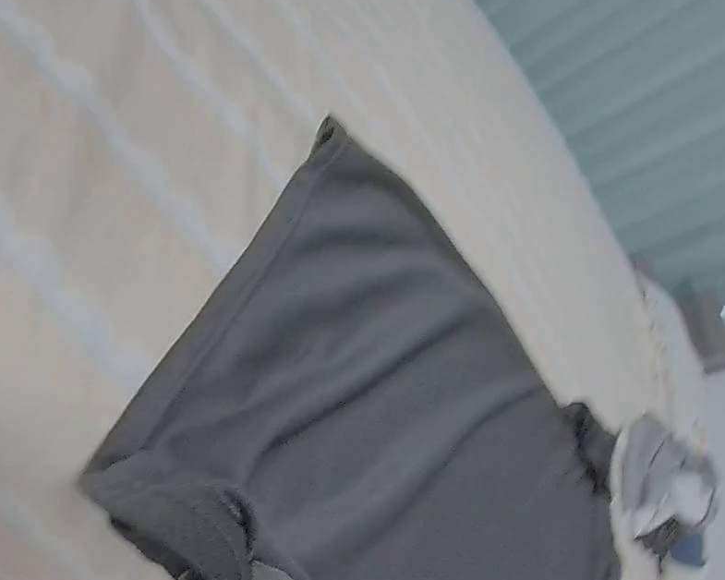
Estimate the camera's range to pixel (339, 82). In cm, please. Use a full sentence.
Pixel (339, 82) lies at roughly 38.3 cm from the camera.
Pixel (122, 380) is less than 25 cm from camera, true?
yes
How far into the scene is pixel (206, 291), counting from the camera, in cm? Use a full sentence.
From the viewpoint of this photo, pixel (206, 291) is 21.0 cm away.
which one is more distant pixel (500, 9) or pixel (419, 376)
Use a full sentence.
Of pixel (500, 9) and pixel (419, 376), the more distant from the viewpoint is pixel (500, 9).
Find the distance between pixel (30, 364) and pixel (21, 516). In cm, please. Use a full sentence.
The distance of pixel (30, 364) from pixel (21, 516) is about 5.8 cm.
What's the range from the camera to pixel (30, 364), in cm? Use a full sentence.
From the lens, pixel (30, 364) is about 13.8 cm away.
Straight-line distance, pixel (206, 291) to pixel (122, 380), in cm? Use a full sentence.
The distance separating pixel (206, 291) and pixel (122, 380) is roughly 6.1 cm.
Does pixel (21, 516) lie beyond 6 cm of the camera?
yes
